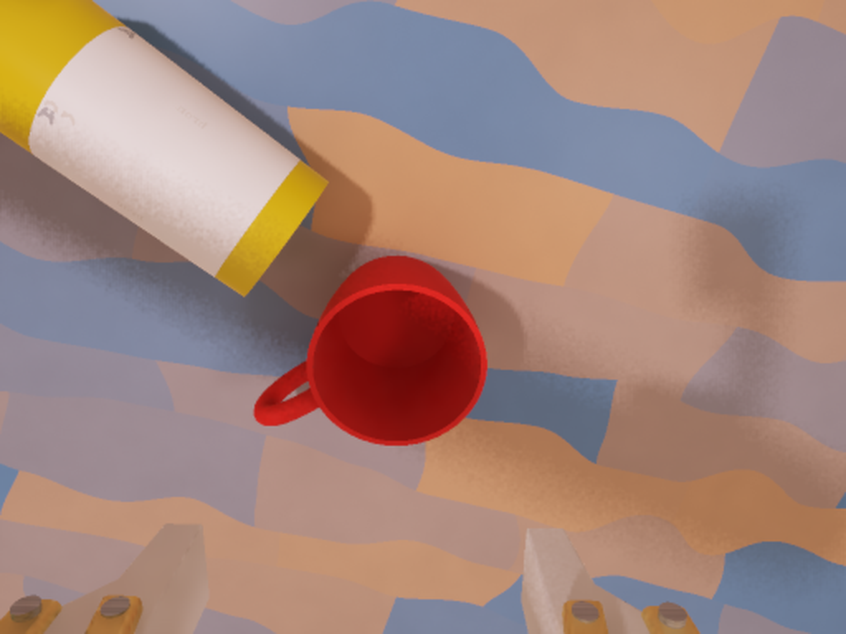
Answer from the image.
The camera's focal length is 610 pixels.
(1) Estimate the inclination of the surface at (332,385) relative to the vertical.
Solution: 4 degrees
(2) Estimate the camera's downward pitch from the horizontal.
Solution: 68 degrees
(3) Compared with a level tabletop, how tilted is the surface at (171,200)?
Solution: 9 degrees
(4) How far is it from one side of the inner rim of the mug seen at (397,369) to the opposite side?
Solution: 7.3 cm
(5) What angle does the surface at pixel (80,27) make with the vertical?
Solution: 36 degrees
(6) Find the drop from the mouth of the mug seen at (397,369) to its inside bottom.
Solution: 6.2 cm
